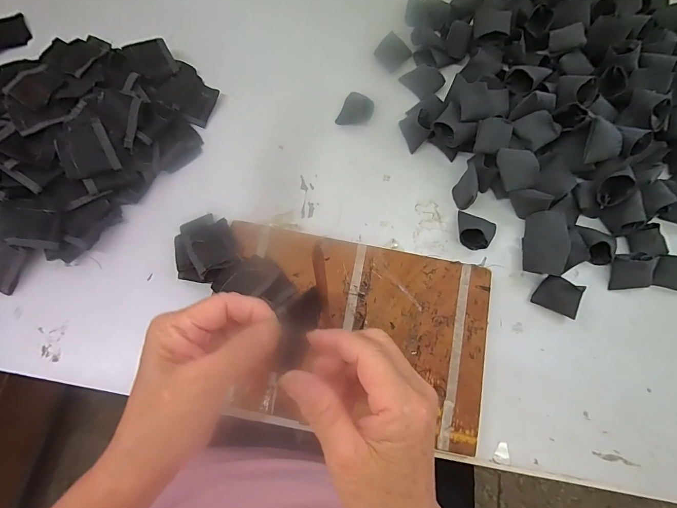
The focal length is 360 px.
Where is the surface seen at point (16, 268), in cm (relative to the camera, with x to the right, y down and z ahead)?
(-32.3, 1.5, 35.6)

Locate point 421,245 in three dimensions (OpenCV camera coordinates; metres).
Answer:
(0.089, -0.009, 0.386)

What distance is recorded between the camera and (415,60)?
45.3 cm

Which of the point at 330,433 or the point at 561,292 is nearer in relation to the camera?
the point at 330,433

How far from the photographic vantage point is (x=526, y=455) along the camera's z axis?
33.1 centimetres

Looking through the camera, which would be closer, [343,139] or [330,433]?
[330,433]

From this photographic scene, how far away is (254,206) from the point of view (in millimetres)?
394

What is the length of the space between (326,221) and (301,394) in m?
0.232

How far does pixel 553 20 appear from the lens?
1.402ft

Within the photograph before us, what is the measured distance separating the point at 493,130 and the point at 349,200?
163 mm

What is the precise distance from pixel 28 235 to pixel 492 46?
54.8 centimetres

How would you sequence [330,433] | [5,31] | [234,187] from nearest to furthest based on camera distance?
[330,433]
[234,187]
[5,31]

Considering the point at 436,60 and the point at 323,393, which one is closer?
the point at 323,393

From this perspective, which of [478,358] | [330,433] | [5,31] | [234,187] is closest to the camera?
[330,433]

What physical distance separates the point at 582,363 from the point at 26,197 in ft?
1.871

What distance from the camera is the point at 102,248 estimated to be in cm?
37.2

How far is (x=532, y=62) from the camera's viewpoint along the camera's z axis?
0.431 metres

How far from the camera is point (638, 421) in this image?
343 millimetres

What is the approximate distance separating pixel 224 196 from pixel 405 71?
270mm

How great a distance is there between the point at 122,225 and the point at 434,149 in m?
0.355

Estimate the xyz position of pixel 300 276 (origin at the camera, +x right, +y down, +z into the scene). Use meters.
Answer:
(-0.038, 0.023, 0.360)

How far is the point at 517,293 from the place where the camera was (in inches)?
14.74

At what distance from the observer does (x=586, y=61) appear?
16.37 inches
